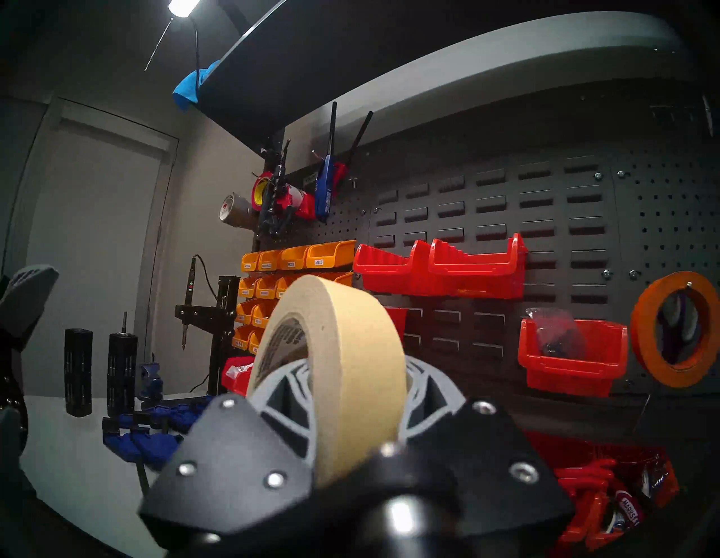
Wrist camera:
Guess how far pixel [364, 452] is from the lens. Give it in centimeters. Roughly 7.5 cm.
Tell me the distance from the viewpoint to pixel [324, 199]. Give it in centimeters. Roughly 57.5 cm.
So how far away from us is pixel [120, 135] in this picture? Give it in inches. Maybe 67.4 in.
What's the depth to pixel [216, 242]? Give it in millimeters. The depth is 1418 mm.
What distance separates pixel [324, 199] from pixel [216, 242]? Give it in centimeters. Approximately 107.9 cm.
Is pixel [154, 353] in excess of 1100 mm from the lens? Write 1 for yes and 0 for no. 1
